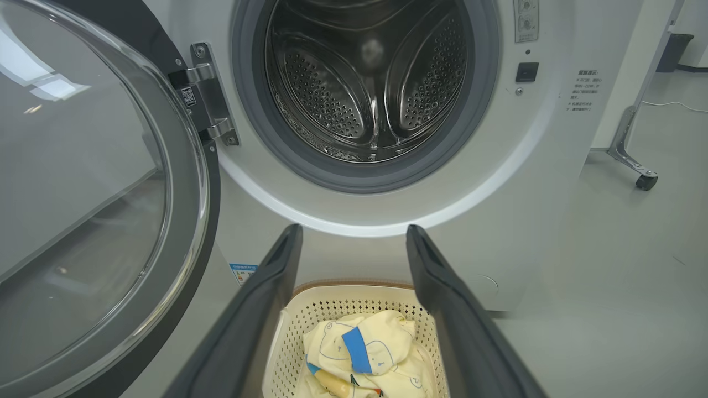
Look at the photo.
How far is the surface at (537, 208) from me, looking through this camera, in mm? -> About 385 mm.
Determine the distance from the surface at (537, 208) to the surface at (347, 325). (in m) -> About 0.337 m.
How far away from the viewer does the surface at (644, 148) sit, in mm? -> About 1092 mm.
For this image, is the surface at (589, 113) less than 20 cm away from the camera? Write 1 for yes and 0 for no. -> 0
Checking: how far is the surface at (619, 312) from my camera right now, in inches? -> About 20.7 in.
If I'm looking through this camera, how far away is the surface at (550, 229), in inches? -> About 15.9 in.
